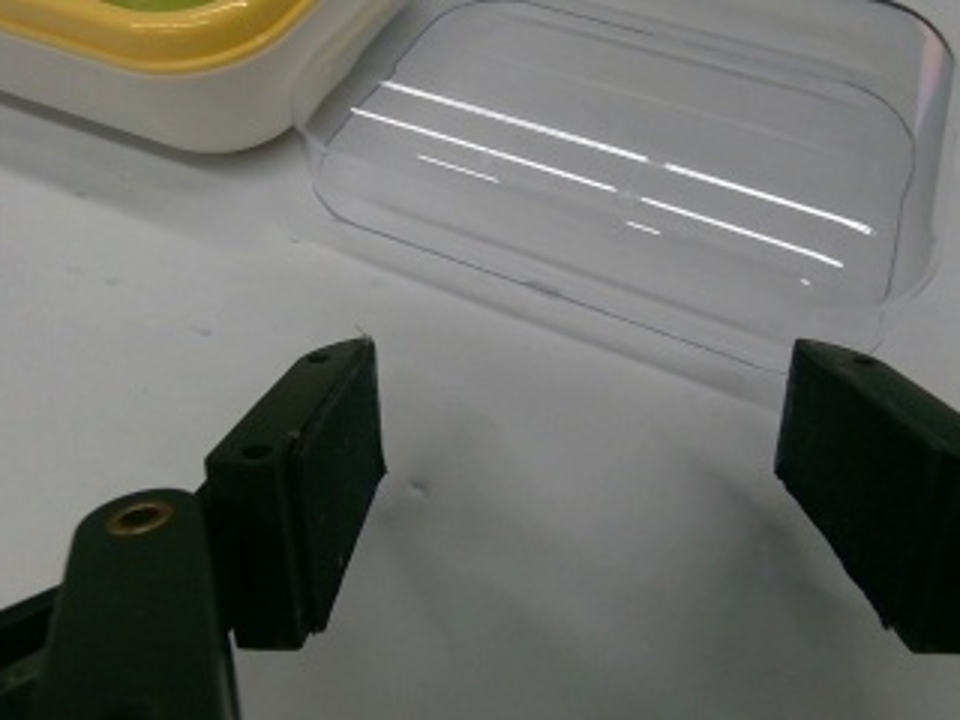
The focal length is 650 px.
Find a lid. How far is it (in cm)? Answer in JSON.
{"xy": [673, 172], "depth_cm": 15.1}
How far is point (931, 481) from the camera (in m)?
0.067
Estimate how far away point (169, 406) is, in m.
0.120
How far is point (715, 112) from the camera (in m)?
0.162
